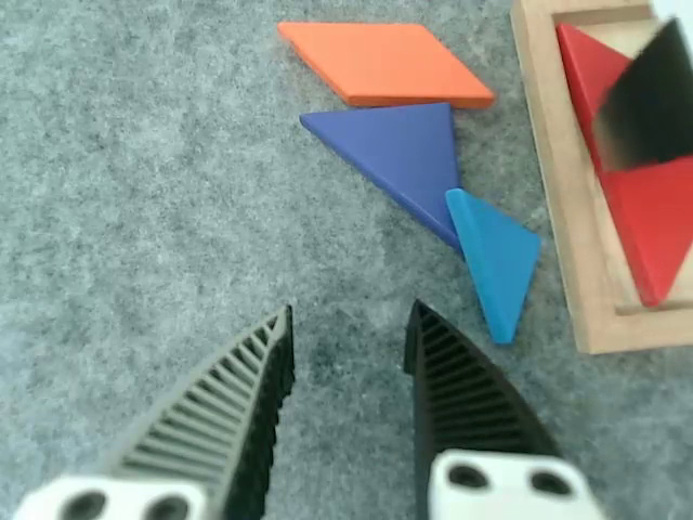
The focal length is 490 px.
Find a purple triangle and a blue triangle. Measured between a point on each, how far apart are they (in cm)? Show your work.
Purple triangle: at (400, 152), depth ≈ 15.0 cm
Blue triangle: at (493, 254), depth ≈ 14.1 cm
Offset across the image ≈ 4.1 cm
Depth offset = 15.0 - 14.1 = 0.9 cm
Distance = sqrt(offset across the image^2 + depth offset^2) = sqrt(4.1^2 + 0.9^2) = 4.2 cm
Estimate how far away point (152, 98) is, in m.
0.162
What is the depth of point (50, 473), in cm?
13.8
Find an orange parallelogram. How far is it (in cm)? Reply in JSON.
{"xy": [384, 63], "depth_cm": 15.8}
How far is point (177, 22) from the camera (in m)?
0.168
